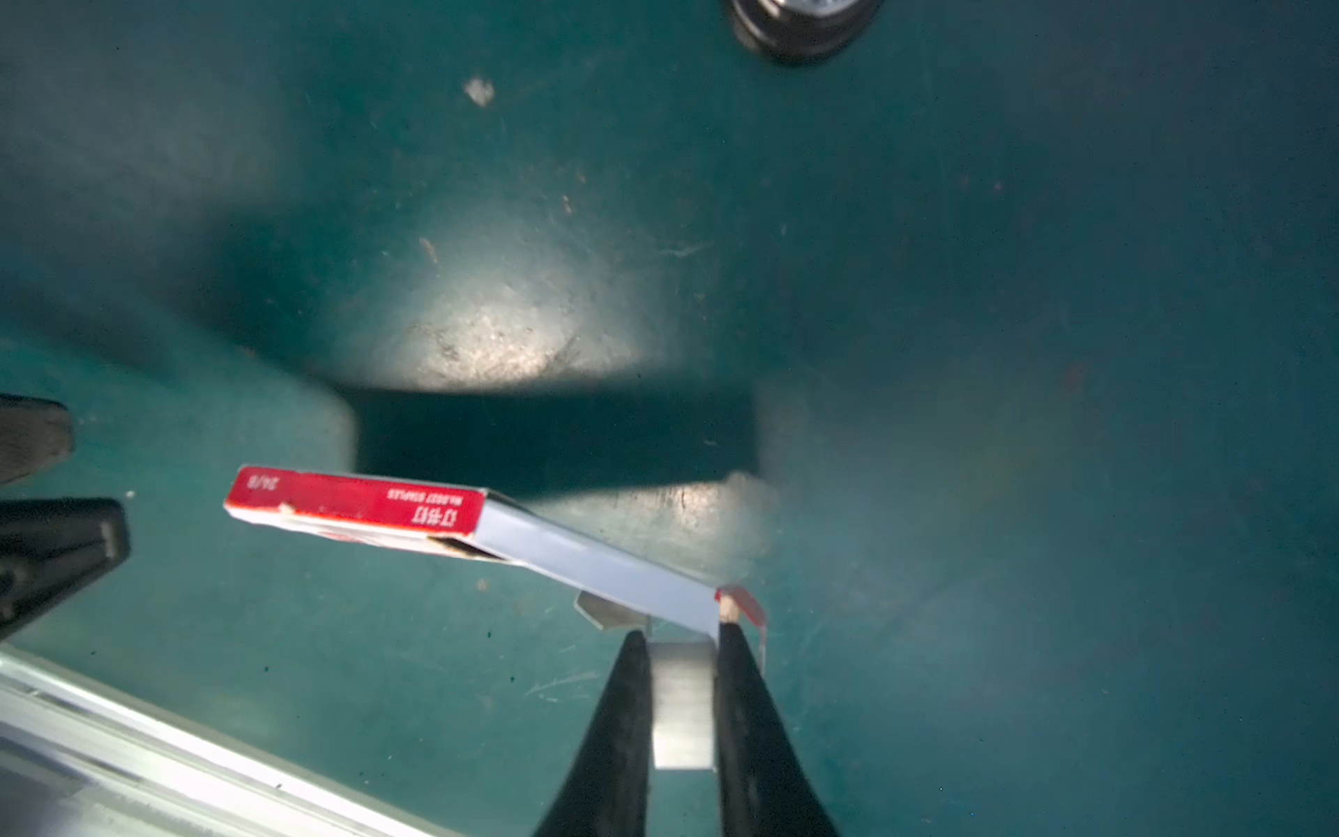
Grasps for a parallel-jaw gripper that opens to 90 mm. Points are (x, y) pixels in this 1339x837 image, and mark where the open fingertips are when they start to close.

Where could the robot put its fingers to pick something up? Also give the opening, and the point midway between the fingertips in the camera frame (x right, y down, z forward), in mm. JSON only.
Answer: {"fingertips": [[359, 365], [411, 557]], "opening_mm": 59, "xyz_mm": [-83, 23, 136]}

